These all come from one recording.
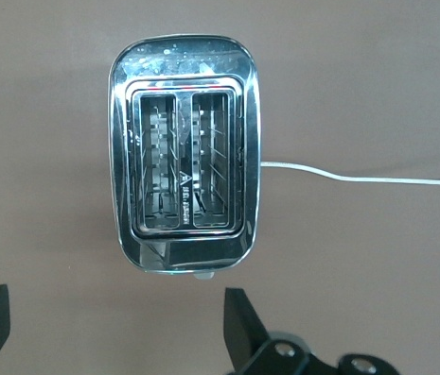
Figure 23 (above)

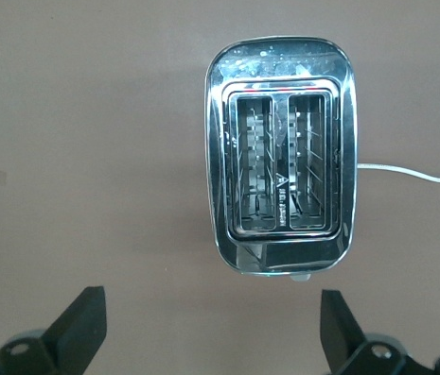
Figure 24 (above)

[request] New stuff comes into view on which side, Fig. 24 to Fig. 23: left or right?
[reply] right
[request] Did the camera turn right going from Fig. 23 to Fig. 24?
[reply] no
